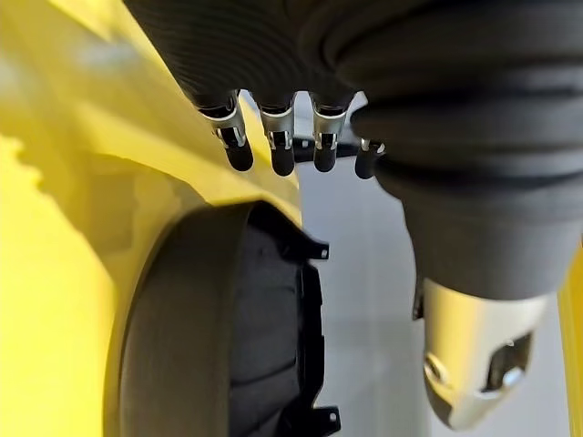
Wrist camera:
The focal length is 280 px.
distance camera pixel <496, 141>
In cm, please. 4.6 cm
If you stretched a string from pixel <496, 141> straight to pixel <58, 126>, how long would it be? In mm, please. 140 mm
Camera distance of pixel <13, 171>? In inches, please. 3.6 in
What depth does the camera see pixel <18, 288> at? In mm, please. 92 mm
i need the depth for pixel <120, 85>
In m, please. 0.138 m
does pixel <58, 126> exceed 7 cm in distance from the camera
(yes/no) yes
